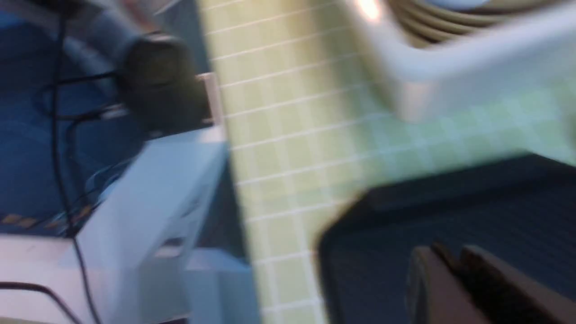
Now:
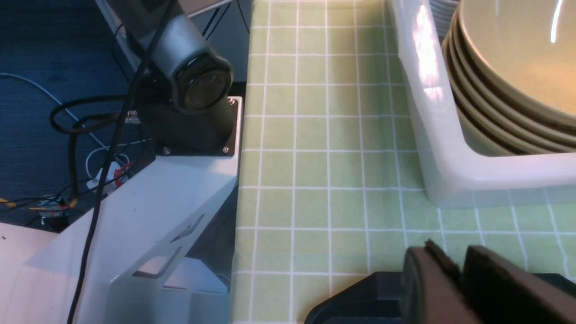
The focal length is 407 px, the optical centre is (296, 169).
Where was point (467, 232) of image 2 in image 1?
[446, 140]
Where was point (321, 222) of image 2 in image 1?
[308, 162]
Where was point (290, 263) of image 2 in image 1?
[291, 203]
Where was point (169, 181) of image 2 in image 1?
[166, 161]
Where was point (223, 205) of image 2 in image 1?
[220, 174]
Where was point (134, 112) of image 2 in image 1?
[116, 105]
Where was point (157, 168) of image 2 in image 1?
[153, 151]
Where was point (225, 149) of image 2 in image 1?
[205, 121]
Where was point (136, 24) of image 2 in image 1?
moved
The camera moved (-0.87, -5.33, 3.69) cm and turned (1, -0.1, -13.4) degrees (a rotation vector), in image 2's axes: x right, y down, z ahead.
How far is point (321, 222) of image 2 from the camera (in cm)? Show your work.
Same point in image 1: (308, 162)
Lens distortion: small
Corrected for the turn = (308, 162) rotated by (-1, 0.1, 13.4) degrees = (309, 172)
Disparity in y = 172 - 222 = -50 px
Pixels from centre = 172 - 169 = 3 px
Depth = (focal length × move down - pixels from centre × move ahead) / disparity = (407 × (-5.33) - 3 × 3.69) / (-50) = (-2169.31 - 11.07) / (-50) = -2180.38 / (-50) = 43.6 cm
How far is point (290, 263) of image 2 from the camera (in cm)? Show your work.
Same point in image 1: (291, 203)
Lens distortion: small
Corrected for the turn = (291, 203) rotated by (-1, 0.1, 13.4) degrees = (283, 208)
Disparity in y = 208 - 263 = -55 px
Pixels from centre = 208 - 169 = 39 px
Depth = (focal length × move down - pixels from centre × move ahead) / disparity = (407 × (-5.33) - 39 × 3.69) / (-55) = (-2169.31 - 143.91) / (-55) = -2313.22 / (-55) = 42.1 cm
